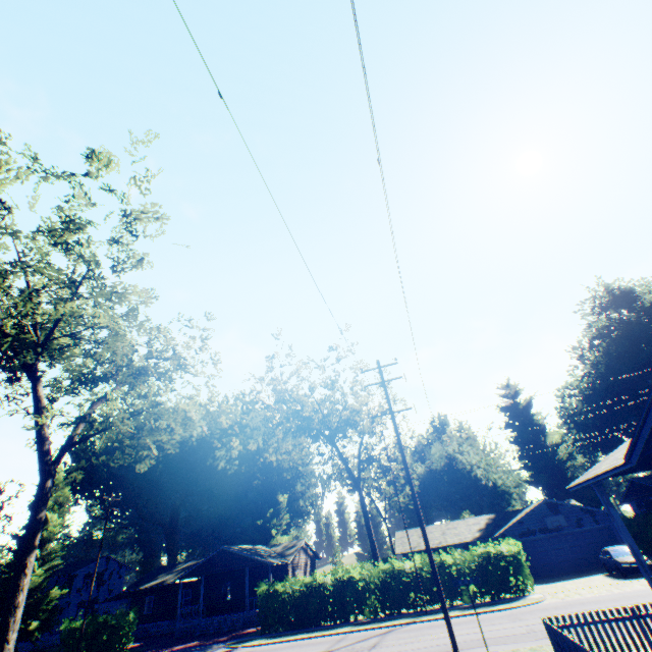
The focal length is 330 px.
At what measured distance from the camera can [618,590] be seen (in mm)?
18594

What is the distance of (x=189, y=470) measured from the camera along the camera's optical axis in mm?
57688

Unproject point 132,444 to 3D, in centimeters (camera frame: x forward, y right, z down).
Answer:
(1653, -979, 602)

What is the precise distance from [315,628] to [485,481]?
47252 millimetres

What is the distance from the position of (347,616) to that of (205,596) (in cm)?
2288

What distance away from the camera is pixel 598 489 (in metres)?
10.1

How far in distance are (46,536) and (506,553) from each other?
159ft

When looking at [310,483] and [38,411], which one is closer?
[38,411]

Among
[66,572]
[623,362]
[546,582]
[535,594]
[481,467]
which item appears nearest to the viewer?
[535,594]

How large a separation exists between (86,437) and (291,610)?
20473 millimetres

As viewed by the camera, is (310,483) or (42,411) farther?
(310,483)

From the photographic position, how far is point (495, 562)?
2300 centimetres

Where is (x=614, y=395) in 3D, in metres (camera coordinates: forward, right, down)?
(41.78, 37.02, 8.94)

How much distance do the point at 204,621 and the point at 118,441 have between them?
29.0m

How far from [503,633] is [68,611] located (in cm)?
6356

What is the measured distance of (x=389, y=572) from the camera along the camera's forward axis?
2428 centimetres

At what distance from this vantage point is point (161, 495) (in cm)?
5359

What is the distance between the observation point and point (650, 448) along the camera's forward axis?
7062 millimetres

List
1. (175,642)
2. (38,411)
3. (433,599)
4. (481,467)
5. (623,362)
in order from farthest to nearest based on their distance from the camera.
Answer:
(481,467)
(623,362)
(175,642)
(433,599)
(38,411)

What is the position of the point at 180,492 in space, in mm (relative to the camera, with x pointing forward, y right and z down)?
(63500, -28277, 32445)

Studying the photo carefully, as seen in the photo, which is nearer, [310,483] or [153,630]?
[153,630]

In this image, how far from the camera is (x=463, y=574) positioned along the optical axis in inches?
914

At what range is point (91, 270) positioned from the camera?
15.2 meters
